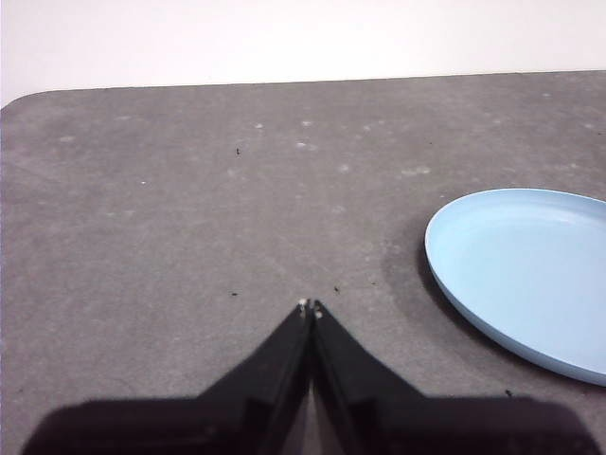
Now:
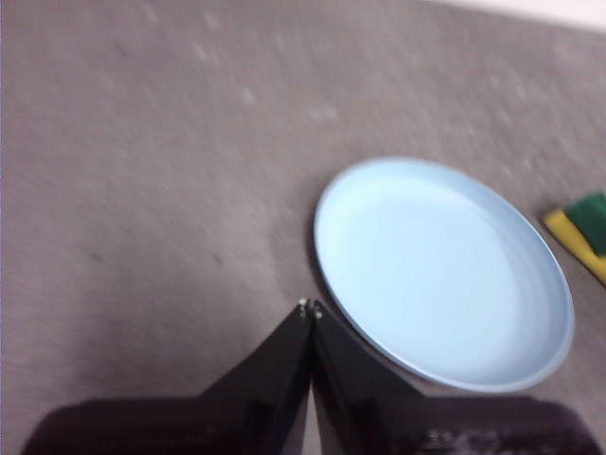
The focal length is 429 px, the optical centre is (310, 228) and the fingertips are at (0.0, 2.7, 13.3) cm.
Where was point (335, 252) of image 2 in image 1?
[451, 273]
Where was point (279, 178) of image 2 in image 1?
[383, 223]
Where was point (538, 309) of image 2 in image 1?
out of view
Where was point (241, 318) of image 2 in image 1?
[365, 335]
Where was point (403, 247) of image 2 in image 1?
[526, 264]
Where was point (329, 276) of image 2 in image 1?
[452, 292]
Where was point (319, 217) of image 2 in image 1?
[428, 244]
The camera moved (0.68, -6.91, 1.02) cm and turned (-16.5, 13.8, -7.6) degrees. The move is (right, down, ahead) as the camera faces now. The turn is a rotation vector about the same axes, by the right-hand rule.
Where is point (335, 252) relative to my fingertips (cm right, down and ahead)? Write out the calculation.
Same point in image 1: (451, 273)
Lens distortion: small
Corrected for the turn = (451, 273) rotated by (16.5, -13.8, 7.6) degrees = (344, 160)
Shift in y = 160 - 252 = -92 px
Pixels from centre = 160 - 228 = -68 px
Depth = (focal length · move down - pixels from centre · move ahead) / shift = (429 · (-6.91) - (-68) · 1.02) / (-92) = (-2964.39 - (-69.36)) / (-92) = -2895.03 / (-92) = 31.5 cm
Right of the camera = (x - centre x) · depth / focal length = (335 - 310) · 31.5 / 429 = 1.8 cm
Down from the camera = (y - centre y) · depth / focal length = (252 - 228) · 31.5 / 429 = 1.8 cm
Offset = (right, down, depth) - fingertips = (1.8, 1.8, 31.5) - (0.0, 2.7, 13.3) = (1.8, -0.9, 18.2) cm
Would the fingertips close on that exact spot? no
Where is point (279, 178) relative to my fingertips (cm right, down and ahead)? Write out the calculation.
Same point in image 1: (383, 223)
Lens distortion: small
Corrected for the turn = (383, 223) rotated by (16.5, -13.8, 7.6) degrees = (288, 99)
Shift in y = 99 - 178 = -79 px
Pixels from centre = 99 - 228 = -129 px
Depth = (focal length · move down - pixels from centre · move ahead) / shift = (429 · (-6.91) - (-129) · 1.02) / (-79) = (-2964.39 - (-131.58)) / (-79) = -2832.81 / (-79) = 35.9 cm
Right of the camera = (x - centre x) · depth / focal length = (279 - 310) · 35.9 / 429 = -2.6 cm
Down from the camera = (y - centre y) · depth / focal length = (178 - 228) · 35.9 / 429 = -4.2 cm
Offset = (right, down, depth) - fingertips = (-2.6, -4.2, 35.9) - (0.0, 2.7, 13.3) = (-2.6, -6.9, 22.6) cm
Would the fingertips close on that exact spot? no
